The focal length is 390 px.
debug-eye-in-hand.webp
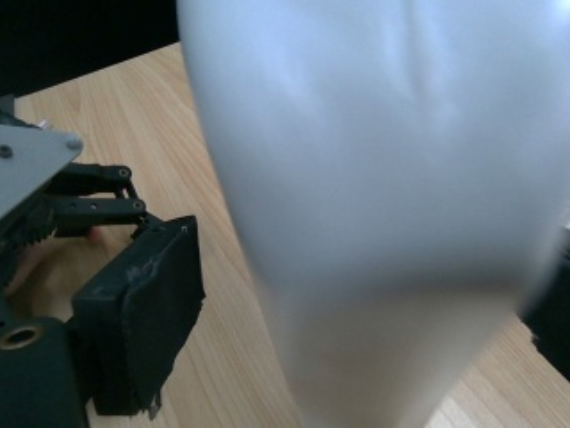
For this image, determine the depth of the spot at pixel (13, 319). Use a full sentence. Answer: The spot at pixel (13, 319) is at a depth of 7.4 inches.
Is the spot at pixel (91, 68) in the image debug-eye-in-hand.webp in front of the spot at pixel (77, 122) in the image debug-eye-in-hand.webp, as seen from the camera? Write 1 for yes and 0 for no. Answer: 0
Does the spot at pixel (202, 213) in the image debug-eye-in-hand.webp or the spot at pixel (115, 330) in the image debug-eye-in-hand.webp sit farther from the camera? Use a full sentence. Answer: Comparing the spot at pixel (202, 213) in the image debug-eye-in-hand.webp with the spot at pixel (115, 330) in the image debug-eye-in-hand.webp, the object at greater depth is the spot at pixel (202, 213) in the image debug-eye-in-hand.webp.
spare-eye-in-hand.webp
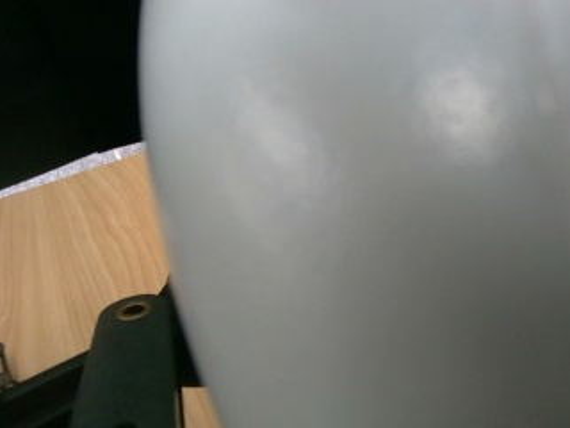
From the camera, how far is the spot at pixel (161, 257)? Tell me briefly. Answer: The spot at pixel (161, 257) sits 16.4 inches from the camera.
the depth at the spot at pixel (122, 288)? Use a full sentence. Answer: The range from the camera to the spot at pixel (122, 288) is 15.5 inches.
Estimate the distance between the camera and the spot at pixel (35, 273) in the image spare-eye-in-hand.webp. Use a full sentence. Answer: The distance from the camera to the spot at pixel (35, 273) in the image spare-eye-in-hand.webp comes out to 16.3 inches.
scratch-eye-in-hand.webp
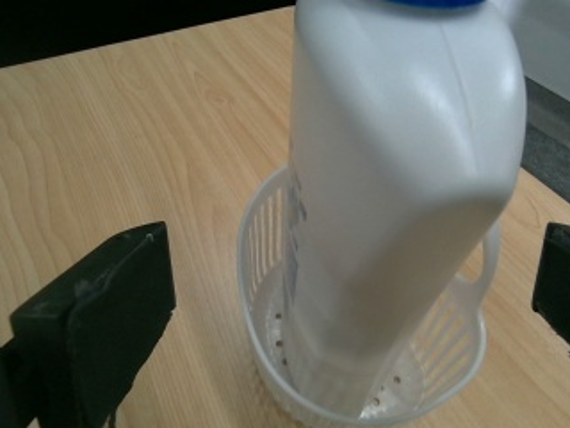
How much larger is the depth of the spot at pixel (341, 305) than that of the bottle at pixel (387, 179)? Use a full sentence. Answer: The distance from the camera to the spot at pixel (341, 305) exceeds that to the bottle at pixel (387, 179) by 1.7 inches.
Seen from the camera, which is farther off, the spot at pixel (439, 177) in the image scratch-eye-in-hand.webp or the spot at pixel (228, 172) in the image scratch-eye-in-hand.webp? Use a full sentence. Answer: For the spot at pixel (439, 177) in the image scratch-eye-in-hand.webp versus the spot at pixel (228, 172) in the image scratch-eye-in-hand.webp, the deeper object is the spot at pixel (228, 172) in the image scratch-eye-in-hand.webp.
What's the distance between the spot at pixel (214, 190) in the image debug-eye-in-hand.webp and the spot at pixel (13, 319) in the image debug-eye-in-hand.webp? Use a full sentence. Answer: The distance of the spot at pixel (214, 190) in the image debug-eye-in-hand.webp from the spot at pixel (13, 319) in the image debug-eye-in-hand.webp is about 6.0 inches.
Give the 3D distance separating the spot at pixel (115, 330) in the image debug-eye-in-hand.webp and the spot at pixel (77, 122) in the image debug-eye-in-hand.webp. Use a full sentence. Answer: The distance from the spot at pixel (115, 330) in the image debug-eye-in-hand.webp to the spot at pixel (77, 122) in the image debug-eye-in-hand.webp is 15.0 inches.
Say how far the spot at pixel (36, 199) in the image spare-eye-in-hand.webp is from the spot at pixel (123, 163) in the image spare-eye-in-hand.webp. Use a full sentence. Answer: From the spot at pixel (36, 199) in the image spare-eye-in-hand.webp to the spot at pixel (123, 163) in the image spare-eye-in-hand.webp it is 4.2 inches.
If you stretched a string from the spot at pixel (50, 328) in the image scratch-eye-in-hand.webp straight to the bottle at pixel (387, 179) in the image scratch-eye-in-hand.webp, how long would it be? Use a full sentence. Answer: From the spot at pixel (50, 328) in the image scratch-eye-in-hand.webp to the bottle at pixel (387, 179) in the image scratch-eye-in-hand.webp it is 2.5 inches.
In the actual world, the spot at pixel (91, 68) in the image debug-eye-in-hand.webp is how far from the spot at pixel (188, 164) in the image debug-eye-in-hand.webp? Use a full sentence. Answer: distance from the spot at pixel (91, 68) in the image debug-eye-in-hand.webp to the spot at pixel (188, 164) in the image debug-eye-in-hand.webp is roughly 38.8 inches
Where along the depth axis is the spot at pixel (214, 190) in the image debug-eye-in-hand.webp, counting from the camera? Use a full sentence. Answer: Relative to the camera, the spot at pixel (214, 190) in the image debug-eye-in-hand.webp sits at a depth of 11.9 inches.
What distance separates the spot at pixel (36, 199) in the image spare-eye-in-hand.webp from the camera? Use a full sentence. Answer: The distance between the lens and the spot at pixel (36, 199) in the image spare-eye-in-hand.webp is 19.4 inches.
